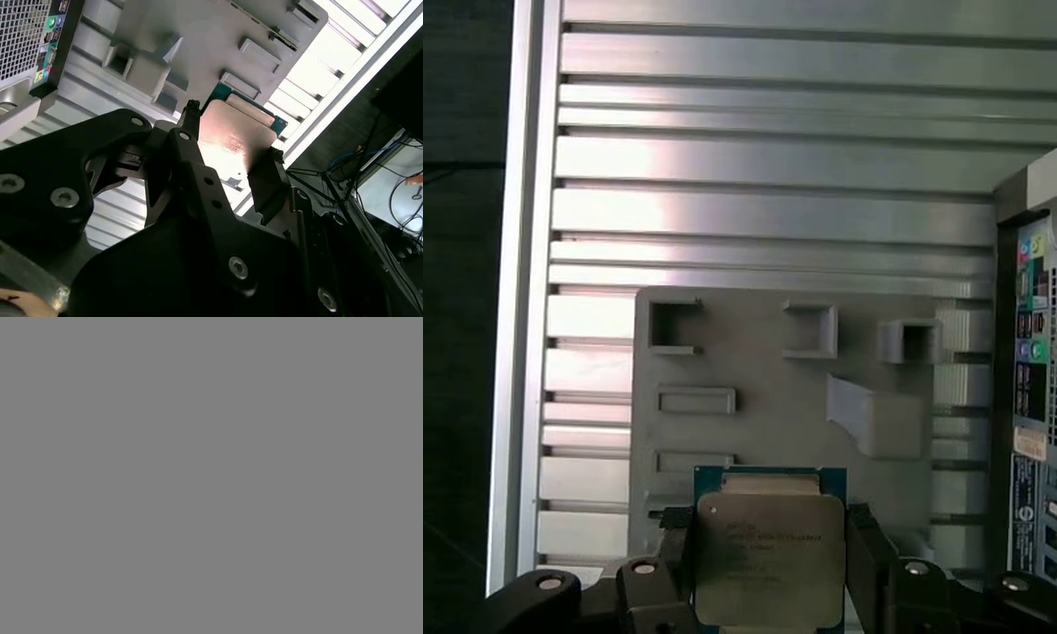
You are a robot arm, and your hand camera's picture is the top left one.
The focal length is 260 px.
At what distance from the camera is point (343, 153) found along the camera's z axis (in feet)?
4.64

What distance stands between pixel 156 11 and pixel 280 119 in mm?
252

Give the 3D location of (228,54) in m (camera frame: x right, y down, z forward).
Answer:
(0.023, -0.133, 0.338)

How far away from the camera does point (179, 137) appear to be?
10.7cm

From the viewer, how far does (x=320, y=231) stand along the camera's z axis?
0.303 feet

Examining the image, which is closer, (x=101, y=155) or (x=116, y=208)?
(x=101, y=155)

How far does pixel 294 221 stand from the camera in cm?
9.8

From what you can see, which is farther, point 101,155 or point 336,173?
point 336,173

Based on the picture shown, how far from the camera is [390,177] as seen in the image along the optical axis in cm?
131.7

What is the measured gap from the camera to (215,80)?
35.7cm

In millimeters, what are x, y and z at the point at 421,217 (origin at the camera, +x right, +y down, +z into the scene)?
(1198, 343, 1471)

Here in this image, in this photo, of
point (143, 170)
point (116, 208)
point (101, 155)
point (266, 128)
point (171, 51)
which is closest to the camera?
point (101, 155)

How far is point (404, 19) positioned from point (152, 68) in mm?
319

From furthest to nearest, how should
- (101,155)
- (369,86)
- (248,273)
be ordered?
1. (369,86)
2. (101,155)
3. (248,273)

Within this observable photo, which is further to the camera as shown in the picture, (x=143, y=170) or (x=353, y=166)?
(x=353, y=166)

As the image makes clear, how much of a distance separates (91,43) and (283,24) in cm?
24.7

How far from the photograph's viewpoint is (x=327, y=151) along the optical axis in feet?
4.63

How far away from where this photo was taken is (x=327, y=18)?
12.37 inches

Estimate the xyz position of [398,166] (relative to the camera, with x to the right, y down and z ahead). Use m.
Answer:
(0.925, 0.047, 1.277)

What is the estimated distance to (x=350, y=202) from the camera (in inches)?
44.72

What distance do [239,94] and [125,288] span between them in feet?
0.35

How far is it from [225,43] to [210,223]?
0.31m

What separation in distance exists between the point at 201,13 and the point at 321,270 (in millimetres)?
319
